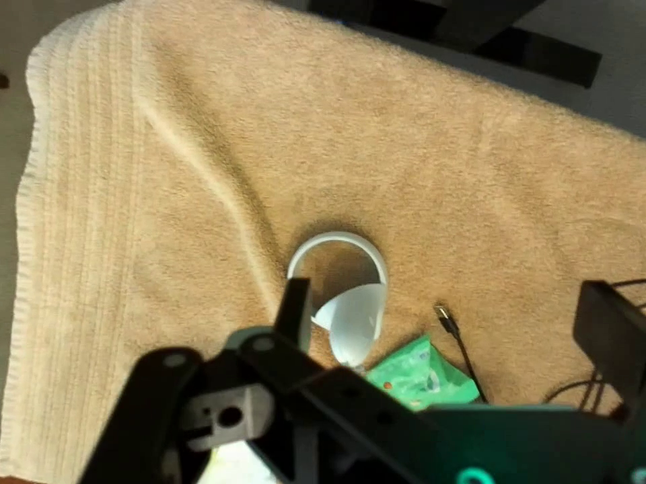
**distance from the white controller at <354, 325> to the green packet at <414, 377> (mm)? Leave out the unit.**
124

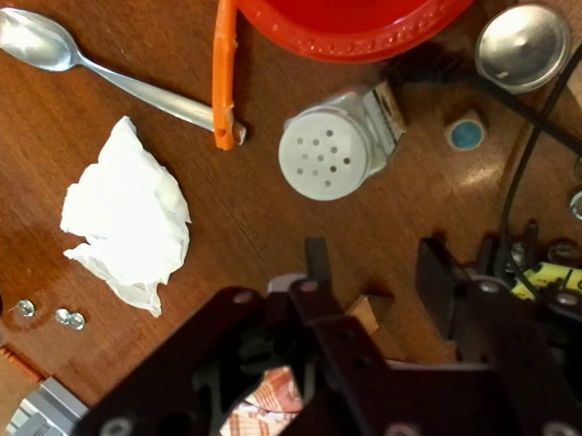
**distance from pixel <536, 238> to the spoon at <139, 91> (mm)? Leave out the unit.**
280

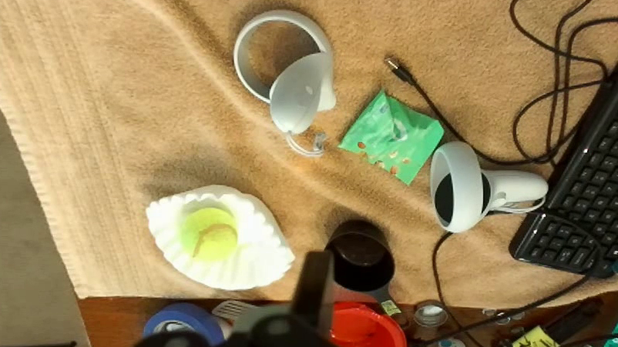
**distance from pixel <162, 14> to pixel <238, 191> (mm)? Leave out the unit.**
187

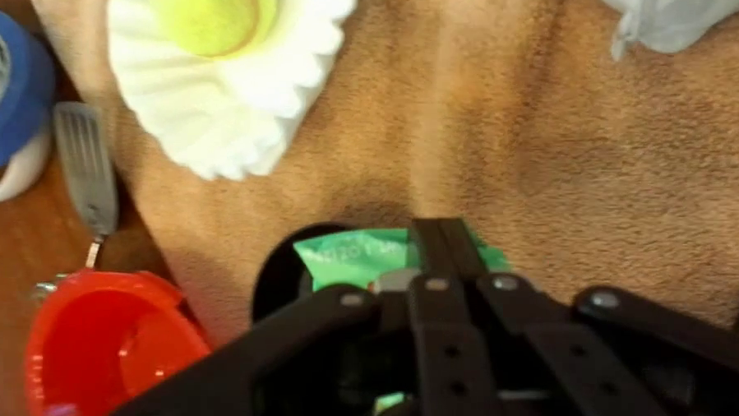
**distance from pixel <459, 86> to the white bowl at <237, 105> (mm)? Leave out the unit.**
128

